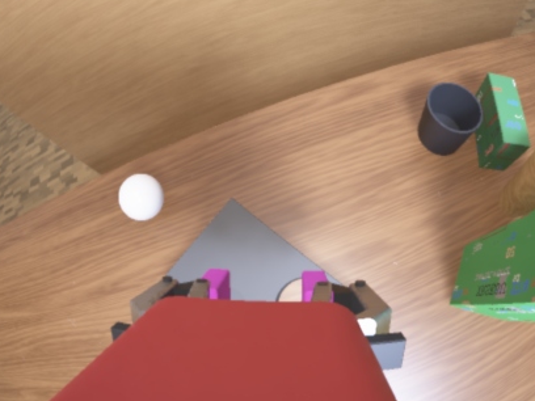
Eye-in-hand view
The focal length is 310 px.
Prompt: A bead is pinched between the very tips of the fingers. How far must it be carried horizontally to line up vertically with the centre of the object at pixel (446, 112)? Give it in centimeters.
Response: 18.9

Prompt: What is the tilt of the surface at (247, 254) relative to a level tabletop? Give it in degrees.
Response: 0

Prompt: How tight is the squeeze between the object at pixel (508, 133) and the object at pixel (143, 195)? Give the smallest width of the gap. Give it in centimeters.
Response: 27.5

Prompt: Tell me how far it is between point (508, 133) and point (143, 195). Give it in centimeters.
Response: 29.1

